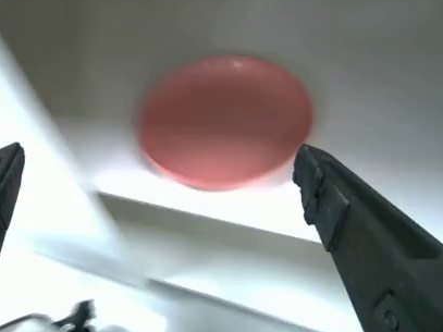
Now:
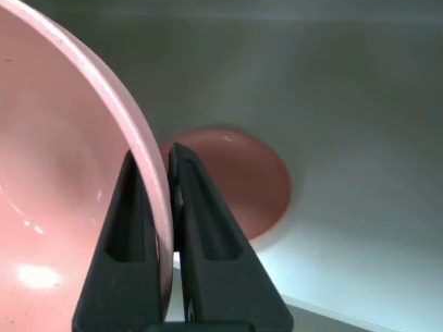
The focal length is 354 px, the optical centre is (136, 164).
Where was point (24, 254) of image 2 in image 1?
hidden
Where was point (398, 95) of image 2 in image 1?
[431, 2]
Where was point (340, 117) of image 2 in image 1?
[362, 34]
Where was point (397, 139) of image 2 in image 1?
[431, 52]
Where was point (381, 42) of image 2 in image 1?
out of view
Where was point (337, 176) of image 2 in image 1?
[363, 99]
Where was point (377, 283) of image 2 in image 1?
[413, 209]
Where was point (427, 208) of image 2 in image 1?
out of view
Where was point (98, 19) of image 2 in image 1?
out of view
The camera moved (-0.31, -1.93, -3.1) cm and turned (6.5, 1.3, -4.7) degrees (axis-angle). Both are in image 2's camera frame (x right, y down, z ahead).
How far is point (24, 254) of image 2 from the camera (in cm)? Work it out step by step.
In image 1: hidden, so can't triangulate
Depth by eye ≈ 17.0 cm
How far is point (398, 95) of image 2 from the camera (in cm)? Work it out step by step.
In image 1: (431, 2)
Lens distortion: too large to triangulate
Depth by eye ≈ 42.7 cm
